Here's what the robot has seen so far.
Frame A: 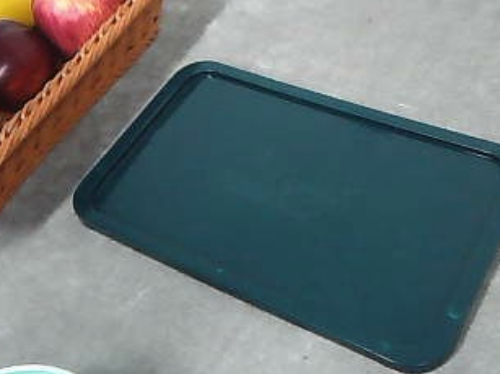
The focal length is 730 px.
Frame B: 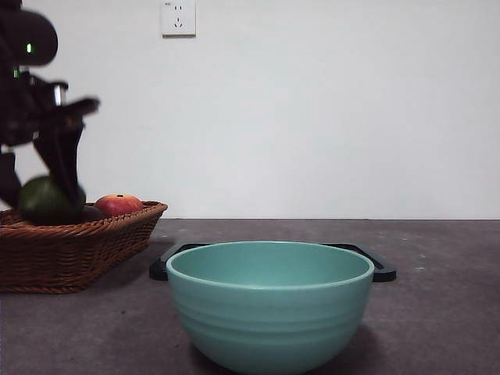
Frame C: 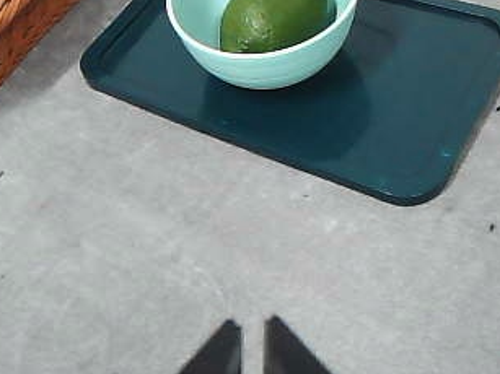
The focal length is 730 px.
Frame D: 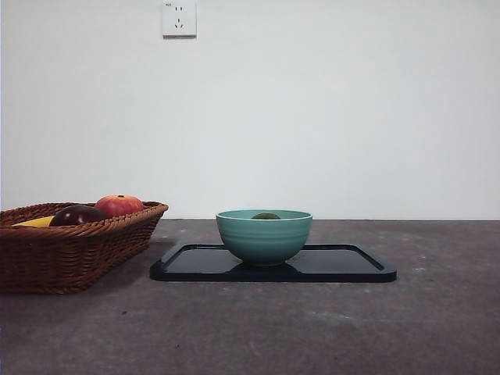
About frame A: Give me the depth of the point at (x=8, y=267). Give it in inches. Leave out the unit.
19.0

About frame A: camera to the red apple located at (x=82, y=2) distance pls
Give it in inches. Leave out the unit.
20.9

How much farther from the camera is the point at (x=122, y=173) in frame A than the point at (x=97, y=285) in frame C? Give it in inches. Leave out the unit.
3.9

